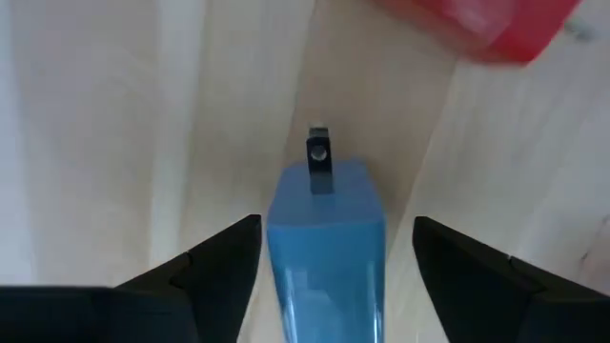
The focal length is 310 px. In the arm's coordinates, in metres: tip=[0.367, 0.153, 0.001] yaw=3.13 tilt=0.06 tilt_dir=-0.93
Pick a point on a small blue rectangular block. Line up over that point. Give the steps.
Small blue rectangular block: at (325, 237)
Going straight down, the gripper lands at: (336, 228)
Error right in the picture: about -0.005 m
Error up in the picture: about 0.015 m (as if seen from straight overhead; perspective puts the point's pixel below the landing spot)
Picture right, in the arm's axes = (cos(yaw), sin(yaw)) = (cos(3.13), sin(3.13)) = (-1.000, 0.012)
Picture up, in the arm's axes = (-sin(yaw), cos(yaw)) = (-0.012, -1.000)
Move = error right * picture right + error up * picture up = -0.005 * (-1.000, 0.012) + 0.015 * (-0.012, -1.000) = (0.005, -0.015) m
New position = tip + move = (0.367, 0.153) + (0.005, -0.015) = (0.372, 0.138) m
Length of the move = sqrt(0.005^2 + (-0.015)^2) = 0.016 m
Lined up already (within 0.02 m)? 0.016 < 0.02, so yes
